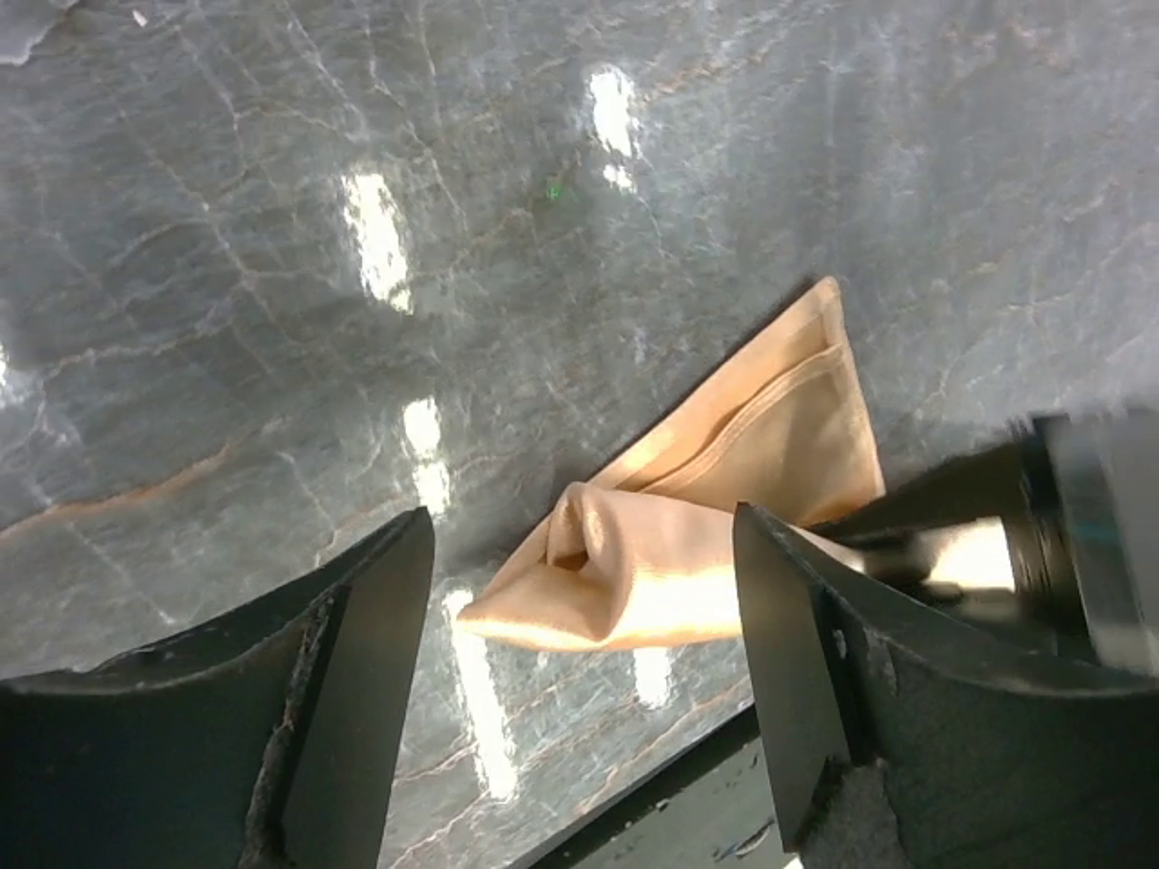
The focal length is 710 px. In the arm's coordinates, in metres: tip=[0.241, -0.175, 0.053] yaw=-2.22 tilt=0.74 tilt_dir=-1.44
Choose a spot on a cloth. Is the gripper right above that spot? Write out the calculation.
Cloth: at (625, 569)
Where the gripper would land: (483, 451)
Gap right in the picture ≈ 0.028 m
Gap up in the picture ≈ -0.032 m
Picture right, in the arm's axes = (cos(yaw), sin(yaw)) = (cos(-2.22), sin(-2.22)) = (-0.605, -0.797)
Picture up, in the arm's axes = (-sin(yaw), cos(yaw)) = (0.797, -0.605)
Move = gap right · picture right + gap up · picture up = 0.028 · (-0.605, -0.797) + (-0.032) · (0.797, -0.605) = (-0.042, -0.003) m
Target = tip + move = (0.241, -0.175) + (-0.042, -0.003) = (0.199, -0.178) m
Distance to move = √((-0.042)² + (-0.003)²) = 0.042 m
Lined up (within 0.02 m)? 0.042 ≥ 0.02, so no
